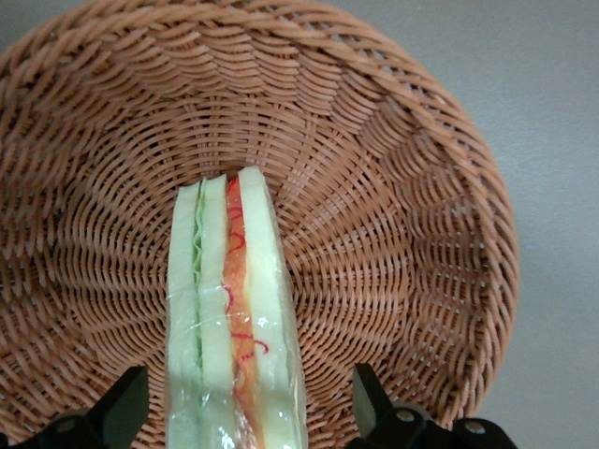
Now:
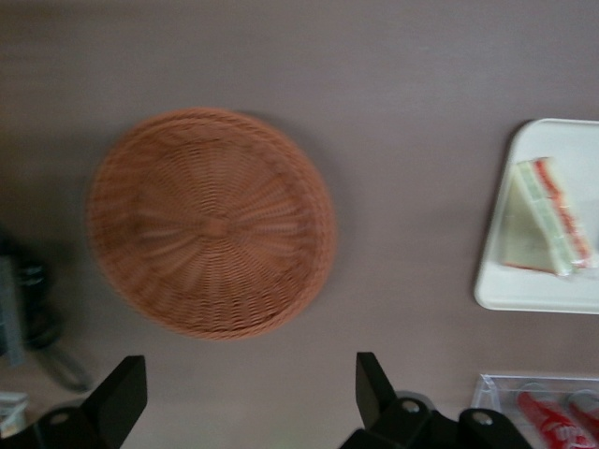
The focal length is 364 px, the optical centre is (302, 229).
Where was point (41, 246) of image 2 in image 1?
out of view
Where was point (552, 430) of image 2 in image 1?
out of view
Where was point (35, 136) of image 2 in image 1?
out of view
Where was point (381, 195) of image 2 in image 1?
[545, 343]
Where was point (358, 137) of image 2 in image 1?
[568, 232]
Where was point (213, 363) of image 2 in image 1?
out of view
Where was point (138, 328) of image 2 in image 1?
out of view
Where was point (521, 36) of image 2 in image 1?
out of view
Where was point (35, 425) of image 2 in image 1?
on the gripper
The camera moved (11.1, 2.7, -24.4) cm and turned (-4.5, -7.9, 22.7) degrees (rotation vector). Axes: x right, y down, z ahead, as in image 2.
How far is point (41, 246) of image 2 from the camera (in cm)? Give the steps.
Same point in image 1: out of view, so can't triangulate
Depth by eye ≈ 49.2 cm
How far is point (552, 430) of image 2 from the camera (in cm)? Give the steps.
Same point in image 1: out of view, so can't triangulate
Depth by eye ≈ 52.1 cm
